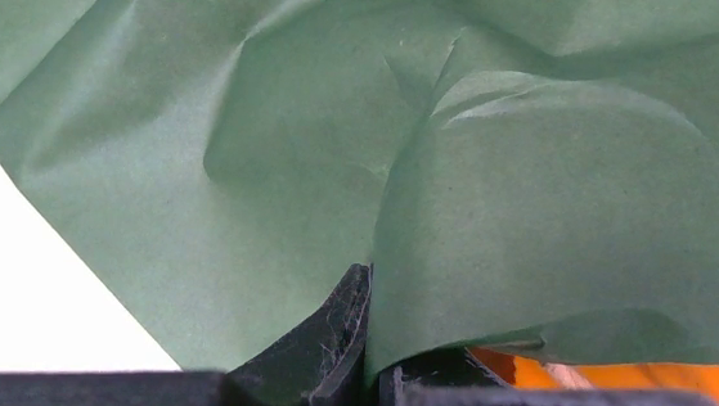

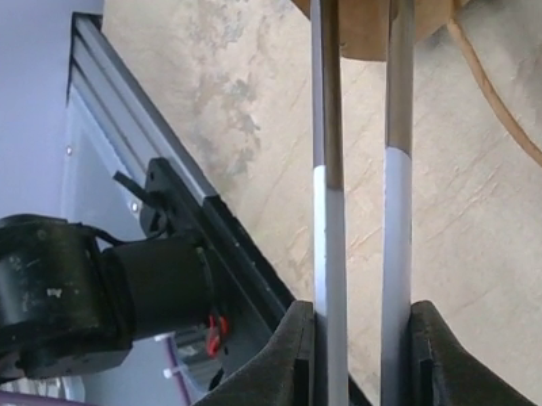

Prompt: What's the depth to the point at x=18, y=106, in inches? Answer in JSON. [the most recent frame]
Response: {"estimate_in": 24.0}

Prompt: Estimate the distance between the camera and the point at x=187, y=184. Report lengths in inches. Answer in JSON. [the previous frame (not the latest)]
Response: {"estimate_in": 9.6}

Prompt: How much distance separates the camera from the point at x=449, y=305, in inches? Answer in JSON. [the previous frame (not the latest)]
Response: {"estimate_in": 3.9}

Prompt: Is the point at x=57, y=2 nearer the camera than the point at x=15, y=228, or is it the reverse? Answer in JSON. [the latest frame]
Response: {"estimate": "point at x=15, y=228"}

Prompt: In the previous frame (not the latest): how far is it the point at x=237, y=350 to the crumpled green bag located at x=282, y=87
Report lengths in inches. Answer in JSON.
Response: {"estimate_in": 4.2}

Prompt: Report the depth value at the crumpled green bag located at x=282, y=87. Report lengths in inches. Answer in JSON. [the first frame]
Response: {"estimate_in": 9.1}

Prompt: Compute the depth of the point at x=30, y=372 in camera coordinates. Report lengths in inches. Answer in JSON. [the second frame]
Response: {"estimate_in": 12.8}

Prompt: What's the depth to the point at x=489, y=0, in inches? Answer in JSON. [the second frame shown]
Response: {"estimate_in": 8.3}

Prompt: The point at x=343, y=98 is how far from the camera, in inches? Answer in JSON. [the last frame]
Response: {"estimate_in": 11.3}

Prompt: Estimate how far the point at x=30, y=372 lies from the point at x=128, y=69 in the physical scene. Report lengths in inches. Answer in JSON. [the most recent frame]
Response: {"estimate_in": 11.1}

